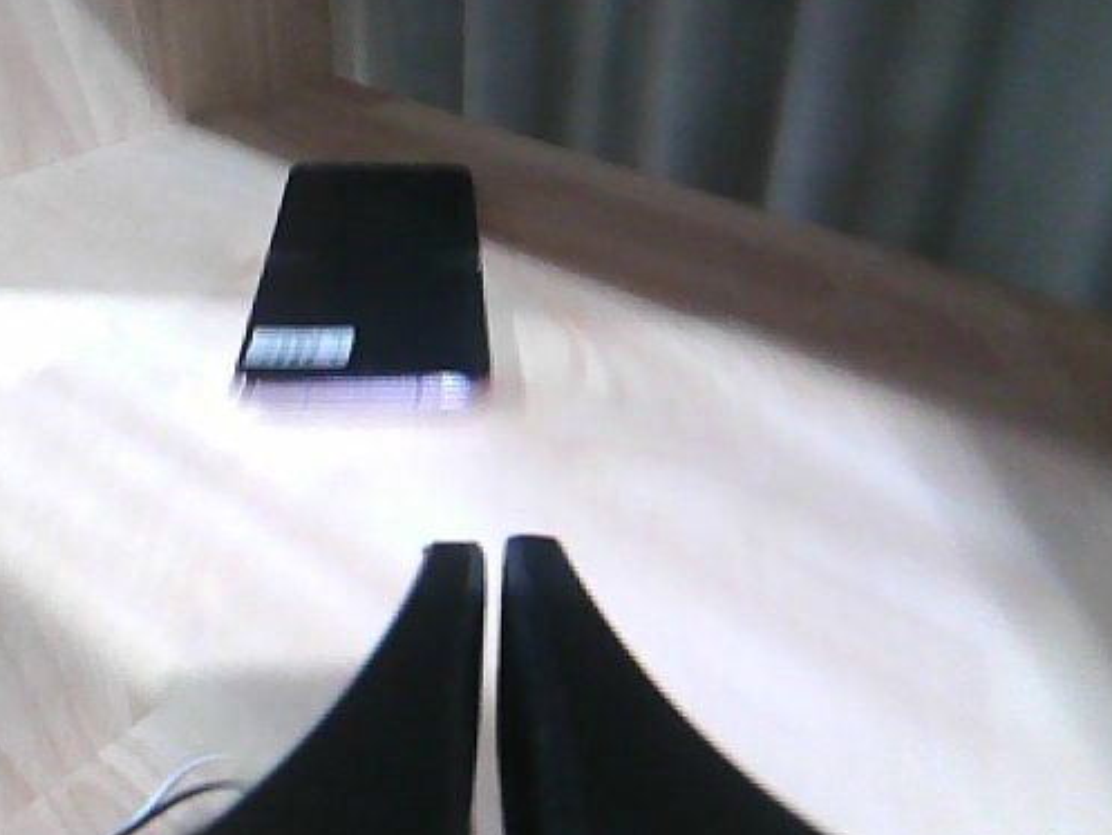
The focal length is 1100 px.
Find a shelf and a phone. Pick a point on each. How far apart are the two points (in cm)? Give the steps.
Shelf: at (849, 585), depth ~ 26.3 cm
Phone: at (368, 276), depth ~ 38.1 cm
Offset across the image ~ 15.0 cm
Depth offset = 38.1 - 26.3 = 11.8 cm
Distance = sqrt(offset across the image**2 + depth offset**2) = sqrt(15.0**2 + 11.8**2) = 19.1 cm
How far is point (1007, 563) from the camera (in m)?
0.269
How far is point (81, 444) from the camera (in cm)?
31.0
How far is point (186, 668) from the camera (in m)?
0.242
